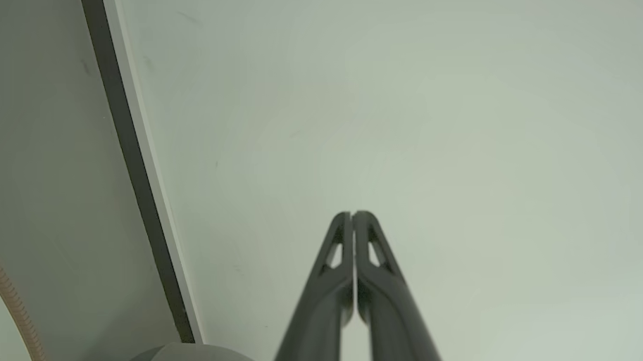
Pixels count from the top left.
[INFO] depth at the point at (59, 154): 59.4 centimeters
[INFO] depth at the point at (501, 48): 59.3 centimeters
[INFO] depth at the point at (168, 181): 76.9 centimeters
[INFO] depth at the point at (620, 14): 54.7 centimeters
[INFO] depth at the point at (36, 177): 55.3 centimeters
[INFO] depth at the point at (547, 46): 58.2 centimeters
